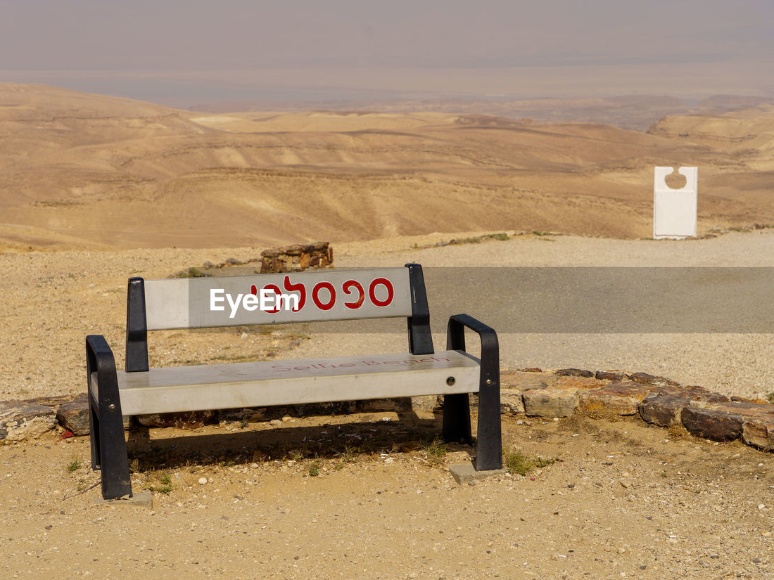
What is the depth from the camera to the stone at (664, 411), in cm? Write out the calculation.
Edges: (639, 404), (688, 404)
Physical size across the line of sight ≈ 29.2 cm
Size in pixels = 688 - 639 = 49 px
Focal length ≈ 810 px
Depth = focal length · physical size / size in pixels = 810 · 29.2 / 49 = 482.7 cm
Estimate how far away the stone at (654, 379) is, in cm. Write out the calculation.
Edges: (628, 376), (680, 385)
Physical size across the line of sight ≈ 36.4 cm
Size in pixels = √((680 - 628)² + (385 - 376)²) = 53 px
Depth = focal length · physical size / size in pixels = 810 · 36.4 / 53 = 556.3 cm
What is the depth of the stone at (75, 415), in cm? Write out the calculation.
Edges: (82, 395), (82, 435)
Physical size across the line of sight ≈ 24.6 cm
Size in pixels = 435 - 395 = 40 px
Depth = focal length · physical size / size in pixels = 810 · 24.6 / 40 = 498.1 cm
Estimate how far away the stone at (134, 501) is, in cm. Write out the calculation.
Edges: (93, 499), (152, 502)
Physical size across the line of sight ≈ 28.8 cm
Size in pixels = √((152 - 93)² + (502 - 499)²) = 59 px
Depth = focal length · physical size / size in pixels = 810 · 28.8 / 59 = 395.4 cm
